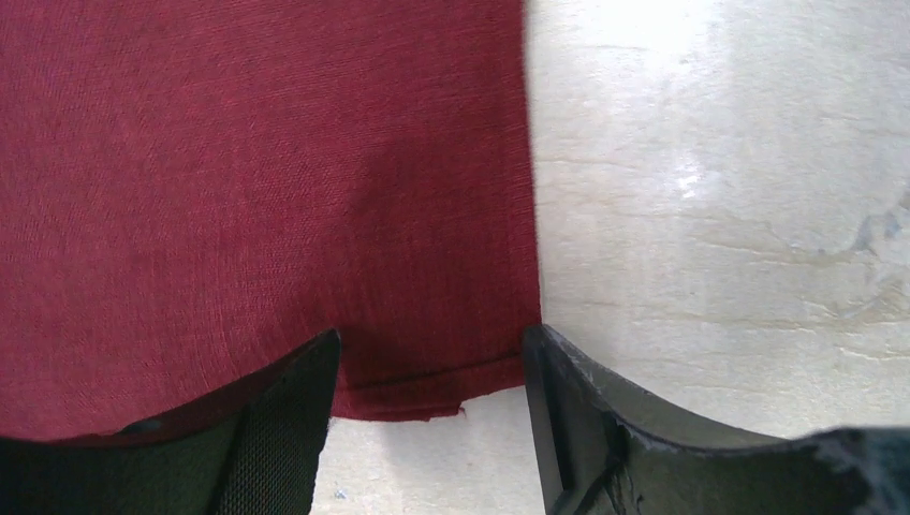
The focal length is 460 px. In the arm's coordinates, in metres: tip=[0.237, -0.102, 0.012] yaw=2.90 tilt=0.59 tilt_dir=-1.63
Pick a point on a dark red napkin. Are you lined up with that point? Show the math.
Dark red napkin: at (266, 168)
Spot straight below the gripper: (439, 334)
Offset right in the image ≈ -0.053 m
Offset up in the image ≈ 0.054 m
Image right, in the arm's axes = (cos(yaw), sin(yaw)) = (cos(2.90), sin(2.90)) = (-0.971, 0.239)
Image up, in the arm's axes = (-sin(yaw), cos(yaw)) = (-0.239, -0.971)
Move = offset right * image right + offset up * image up = -0.053 * (-0.971, 0.239) + 0.054 * (-0.239, -0.971) = (0.039, -0.065) m
Goal = tip + move = (0.237, -0.102) + (0.039, -0.065) = (0.276, -0.167) m
Length of the move = sqrt(0.039^2 + (-0.065)^2) = 0.076 m
Lined up (within 0.02 m)? 0.076 >= 0.02, so no
